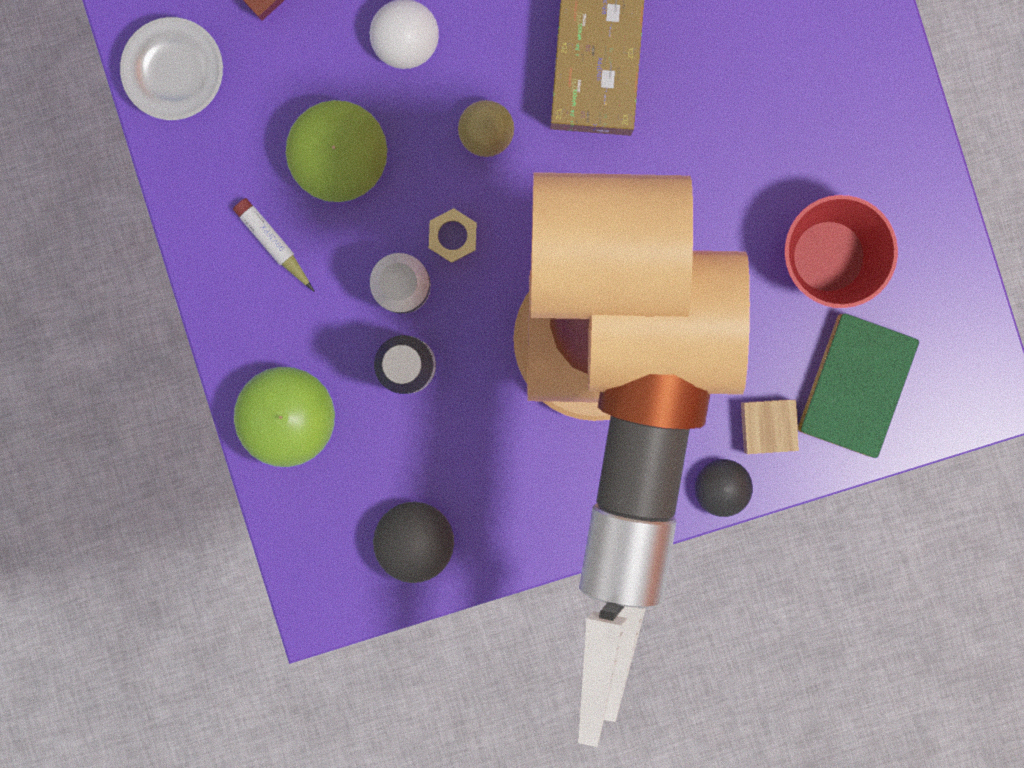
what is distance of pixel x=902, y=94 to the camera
9.2 feet

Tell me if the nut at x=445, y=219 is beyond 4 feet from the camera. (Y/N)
Y

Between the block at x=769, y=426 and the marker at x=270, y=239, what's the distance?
1.4 feet

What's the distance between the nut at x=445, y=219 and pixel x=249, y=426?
0.8 feet

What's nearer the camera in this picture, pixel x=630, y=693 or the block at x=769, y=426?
the block at x=769, y=426

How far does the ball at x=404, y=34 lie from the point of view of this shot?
9.0 feet

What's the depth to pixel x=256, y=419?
8.9 feet

